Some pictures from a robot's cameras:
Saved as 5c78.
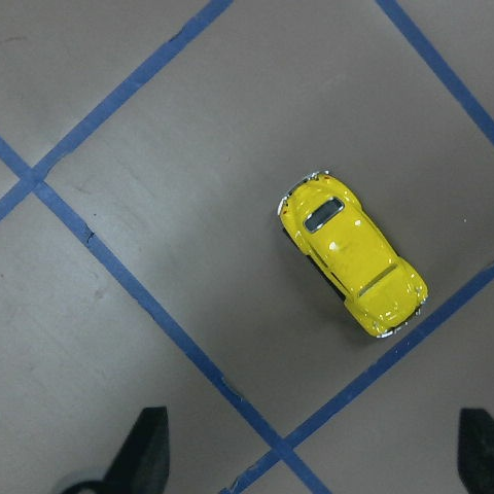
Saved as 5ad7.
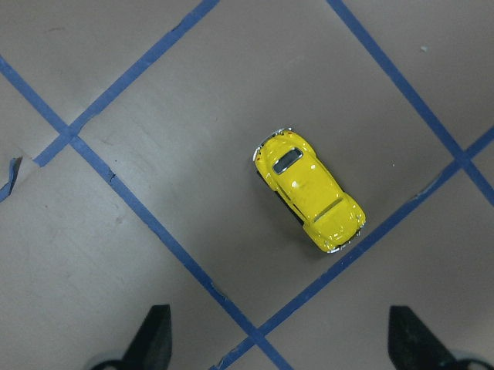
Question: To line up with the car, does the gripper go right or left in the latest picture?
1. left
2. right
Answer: 2

